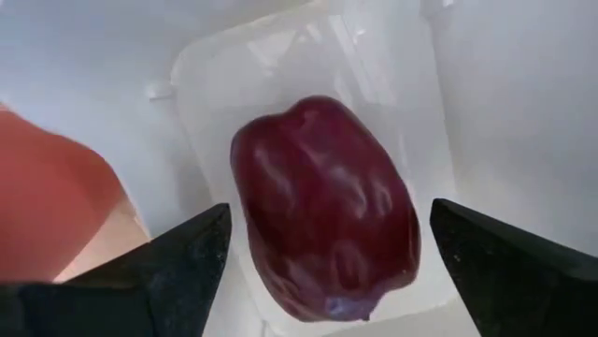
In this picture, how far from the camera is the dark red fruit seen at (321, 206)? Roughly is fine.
Around 10cm
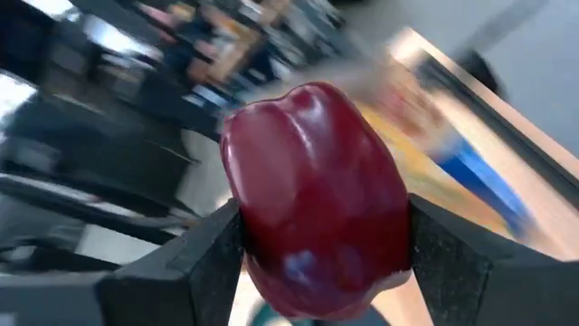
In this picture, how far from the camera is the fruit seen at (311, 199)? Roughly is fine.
Around 8cm
